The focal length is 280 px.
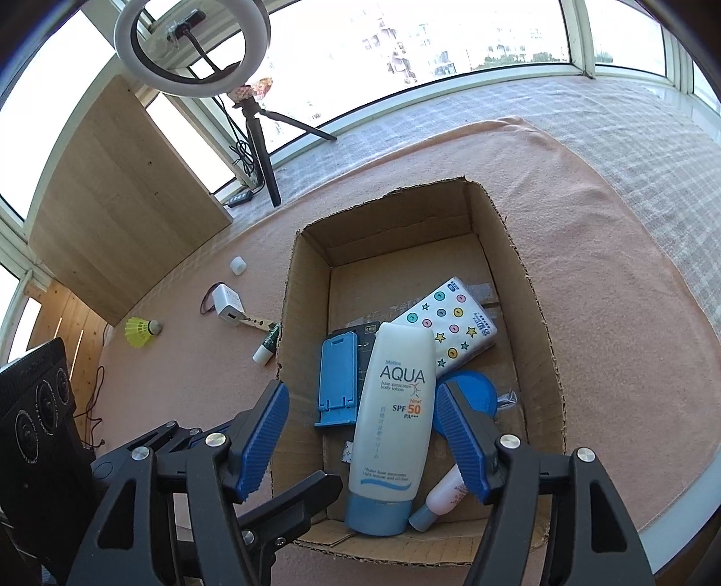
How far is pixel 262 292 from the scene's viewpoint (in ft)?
1.092

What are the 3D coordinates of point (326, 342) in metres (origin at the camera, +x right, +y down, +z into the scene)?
(-0.031, 0.026, 0.243)

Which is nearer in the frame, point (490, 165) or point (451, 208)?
point (451, 208)

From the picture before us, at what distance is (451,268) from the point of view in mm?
236

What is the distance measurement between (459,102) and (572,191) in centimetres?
32.2

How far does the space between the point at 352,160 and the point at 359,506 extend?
1.481 ft

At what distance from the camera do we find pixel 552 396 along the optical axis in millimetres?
118

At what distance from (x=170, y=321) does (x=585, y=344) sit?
22.60 inches

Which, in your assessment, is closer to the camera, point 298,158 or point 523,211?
point 523,211

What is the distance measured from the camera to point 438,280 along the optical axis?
0.775 ft

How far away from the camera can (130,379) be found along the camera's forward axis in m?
0.412

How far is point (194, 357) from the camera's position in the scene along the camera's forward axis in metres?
0.338

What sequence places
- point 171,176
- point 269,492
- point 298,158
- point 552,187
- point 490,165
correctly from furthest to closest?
point 298,158 → point 171,176 → point 490,165 → point 552,187 → point 269,492

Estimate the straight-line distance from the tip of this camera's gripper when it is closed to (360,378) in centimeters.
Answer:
8.3

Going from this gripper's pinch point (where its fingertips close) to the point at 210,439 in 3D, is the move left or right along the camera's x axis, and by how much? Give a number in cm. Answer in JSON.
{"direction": "left", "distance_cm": 4.9}

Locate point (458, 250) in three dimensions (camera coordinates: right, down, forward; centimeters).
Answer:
(8.9, -5.8, 24.0)

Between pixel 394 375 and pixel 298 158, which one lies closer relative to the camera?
pixel 394 375

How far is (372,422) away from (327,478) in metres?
0.063

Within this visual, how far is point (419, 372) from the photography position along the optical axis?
0.165 metres

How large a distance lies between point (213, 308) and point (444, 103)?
548mm

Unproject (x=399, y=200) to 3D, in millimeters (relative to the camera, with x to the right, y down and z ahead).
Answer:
(32, -97, 224)

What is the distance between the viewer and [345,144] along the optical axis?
1.454ft

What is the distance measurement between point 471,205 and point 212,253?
0.440 m

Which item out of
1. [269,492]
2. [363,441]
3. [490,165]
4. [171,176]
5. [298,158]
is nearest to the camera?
[363,441]

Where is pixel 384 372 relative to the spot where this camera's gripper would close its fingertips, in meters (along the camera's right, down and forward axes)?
(0.013, 0.000, 0.040)

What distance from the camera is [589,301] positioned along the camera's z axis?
0.174 meters

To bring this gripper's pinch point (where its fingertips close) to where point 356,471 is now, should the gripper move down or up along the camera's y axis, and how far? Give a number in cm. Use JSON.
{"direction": "down", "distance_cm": 6.3}
